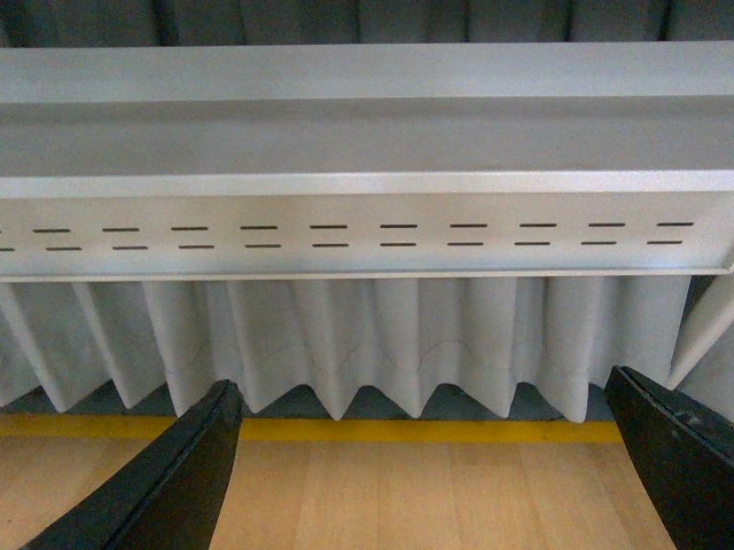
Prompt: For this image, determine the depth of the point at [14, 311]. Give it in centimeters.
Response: About 75.7 centimeters.

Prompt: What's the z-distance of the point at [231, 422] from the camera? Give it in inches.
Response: Estimated at 3.7 inches.

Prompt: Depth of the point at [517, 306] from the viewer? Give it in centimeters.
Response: Roughly 75.6 centimeters from the viewpoint.

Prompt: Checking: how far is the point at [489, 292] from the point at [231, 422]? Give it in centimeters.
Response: Best guess: 64.7 centimeters.

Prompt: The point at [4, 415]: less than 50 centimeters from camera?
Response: no

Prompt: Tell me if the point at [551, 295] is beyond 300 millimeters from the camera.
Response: yes

